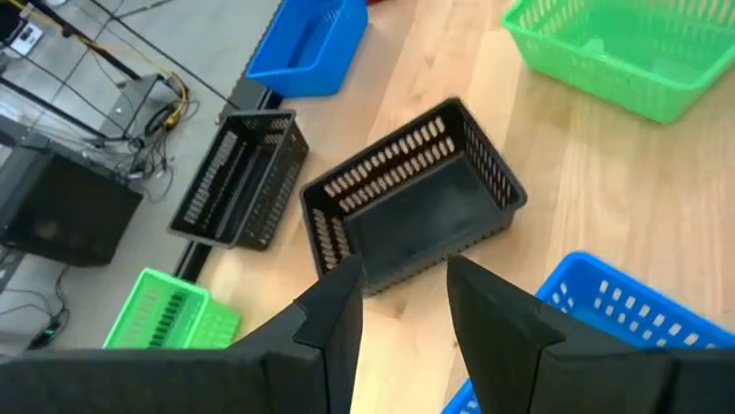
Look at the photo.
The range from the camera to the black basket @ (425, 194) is 329 mm.
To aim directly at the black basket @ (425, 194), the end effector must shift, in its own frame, down.
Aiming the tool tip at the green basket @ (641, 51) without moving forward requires 206 mm right and 75 mm up.
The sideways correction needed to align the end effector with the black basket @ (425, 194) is 37 mm right.
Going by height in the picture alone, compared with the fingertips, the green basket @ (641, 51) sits higher.
